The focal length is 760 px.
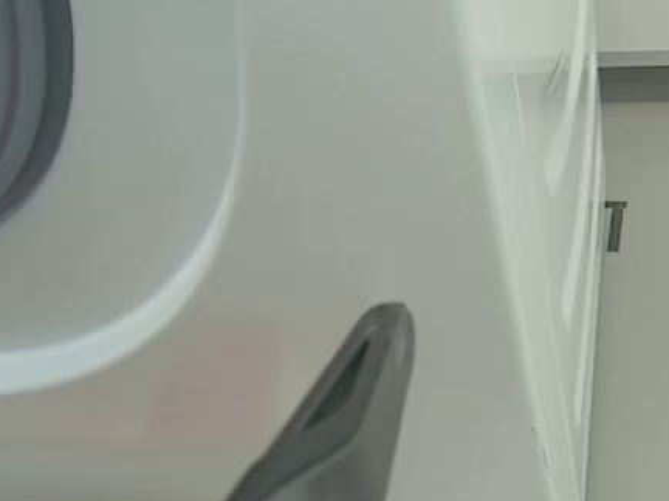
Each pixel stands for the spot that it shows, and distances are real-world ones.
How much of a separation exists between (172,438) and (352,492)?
32.8 cm

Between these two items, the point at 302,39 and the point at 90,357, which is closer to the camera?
the point at 302,39

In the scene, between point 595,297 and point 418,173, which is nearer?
point 418,173

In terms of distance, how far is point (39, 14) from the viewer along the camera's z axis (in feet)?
0.87

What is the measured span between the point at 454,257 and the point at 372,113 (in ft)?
0.20

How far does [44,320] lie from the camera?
381 millimetres

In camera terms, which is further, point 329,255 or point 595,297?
point 595,297

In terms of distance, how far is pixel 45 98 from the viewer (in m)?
0.29

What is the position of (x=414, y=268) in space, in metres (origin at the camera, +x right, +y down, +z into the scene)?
(0.028, 0.006, 0.272)

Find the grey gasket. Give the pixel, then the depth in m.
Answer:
(19, 87), 0.286 m

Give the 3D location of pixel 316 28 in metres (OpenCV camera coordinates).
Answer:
(-0.004, -0.062, 0.219)

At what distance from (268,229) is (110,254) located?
8.9 cm

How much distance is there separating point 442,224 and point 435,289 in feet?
0.10

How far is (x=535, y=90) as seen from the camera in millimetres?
308

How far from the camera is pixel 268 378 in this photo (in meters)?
0.34

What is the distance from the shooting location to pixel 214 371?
0.34 metres

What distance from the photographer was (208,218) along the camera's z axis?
0.994 ft

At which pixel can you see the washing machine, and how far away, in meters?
[378, 167], 0.246 meters

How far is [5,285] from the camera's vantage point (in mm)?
374
